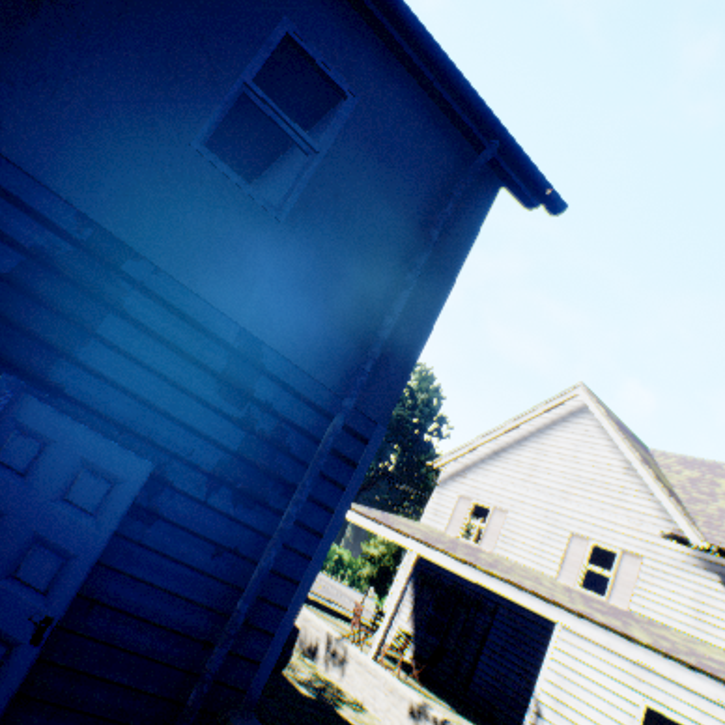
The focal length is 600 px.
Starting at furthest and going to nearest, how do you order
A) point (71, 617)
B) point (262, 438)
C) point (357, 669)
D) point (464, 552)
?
point (464, 552) → point (357, 669) → point (262, 438) → point (71, 617)

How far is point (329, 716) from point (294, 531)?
28.0ft

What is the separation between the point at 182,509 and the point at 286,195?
2829 mm

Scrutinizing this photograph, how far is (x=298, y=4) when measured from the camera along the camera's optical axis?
5170mm

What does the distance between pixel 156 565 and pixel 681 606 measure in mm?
17050

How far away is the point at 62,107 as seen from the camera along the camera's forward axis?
4103 millimetres

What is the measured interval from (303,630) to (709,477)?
15.1 meters

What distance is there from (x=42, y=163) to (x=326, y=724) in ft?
36.6

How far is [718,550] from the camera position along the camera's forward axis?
17.1 metres

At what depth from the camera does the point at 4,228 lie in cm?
397

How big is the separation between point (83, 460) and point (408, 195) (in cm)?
394

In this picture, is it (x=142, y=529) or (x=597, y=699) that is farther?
(x=597, y=699)

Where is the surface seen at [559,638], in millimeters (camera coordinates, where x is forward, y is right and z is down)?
(14135, 4309, 5955)

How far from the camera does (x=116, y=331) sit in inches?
177

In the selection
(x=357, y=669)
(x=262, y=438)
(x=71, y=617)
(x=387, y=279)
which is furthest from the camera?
(x=357, y=669)

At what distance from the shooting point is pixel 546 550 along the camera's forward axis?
21006mm

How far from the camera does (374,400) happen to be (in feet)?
19.8

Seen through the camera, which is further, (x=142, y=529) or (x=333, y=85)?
(x=333, y=85)

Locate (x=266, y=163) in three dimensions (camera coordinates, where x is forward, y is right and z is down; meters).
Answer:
(13.62, -2.29, -4.76)

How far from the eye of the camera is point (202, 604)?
16.7ft

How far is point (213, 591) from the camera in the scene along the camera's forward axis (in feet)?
16.9

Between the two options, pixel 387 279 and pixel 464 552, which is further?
pixel 464 552

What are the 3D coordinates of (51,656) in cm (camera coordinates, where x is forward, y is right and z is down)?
(444, -222, 206)
